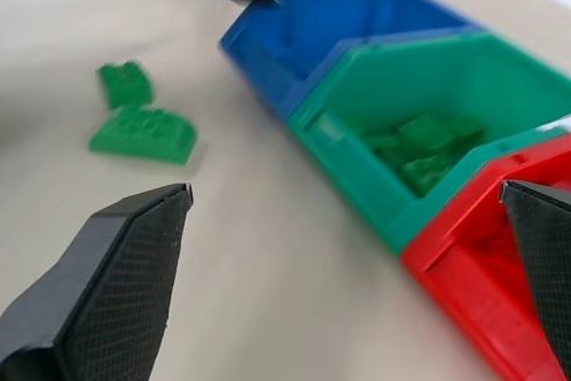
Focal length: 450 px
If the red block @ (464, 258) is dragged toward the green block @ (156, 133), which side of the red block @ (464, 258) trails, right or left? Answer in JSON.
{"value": "right"}
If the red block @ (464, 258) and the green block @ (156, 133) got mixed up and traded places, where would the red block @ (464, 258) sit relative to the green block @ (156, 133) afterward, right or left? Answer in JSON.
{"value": "left"}
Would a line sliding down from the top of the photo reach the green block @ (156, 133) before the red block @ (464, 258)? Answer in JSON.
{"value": "yes"}
